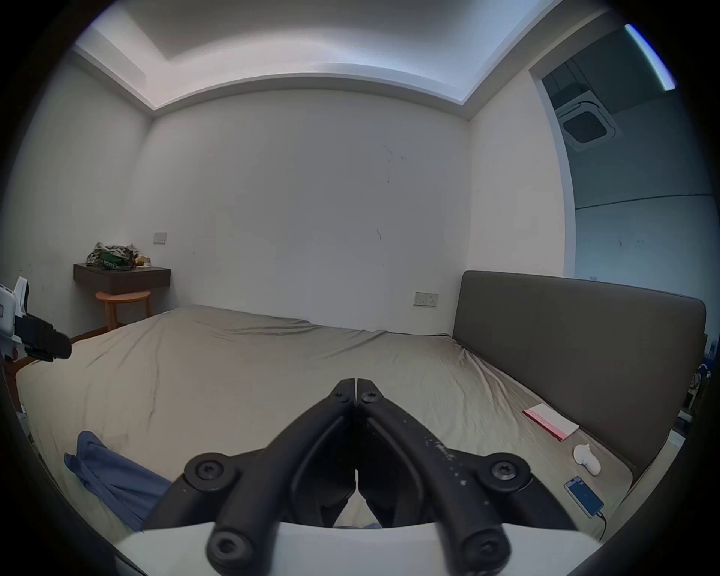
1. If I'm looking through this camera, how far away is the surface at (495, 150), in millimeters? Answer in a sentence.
The range from the camera to the surface at (495, 150) is 1068 millimeters.
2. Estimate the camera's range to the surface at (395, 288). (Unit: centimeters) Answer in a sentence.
Looking through the camera, the surface at (395, 288) is about 142.6 centimeters away.
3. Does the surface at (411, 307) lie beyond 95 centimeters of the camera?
Yes.
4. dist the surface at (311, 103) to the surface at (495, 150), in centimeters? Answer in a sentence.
The estimated distance from the surface at (495, 150) to the surface at (311, 103) is 140.7 centimeters.
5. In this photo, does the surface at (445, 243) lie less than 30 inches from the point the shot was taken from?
No.
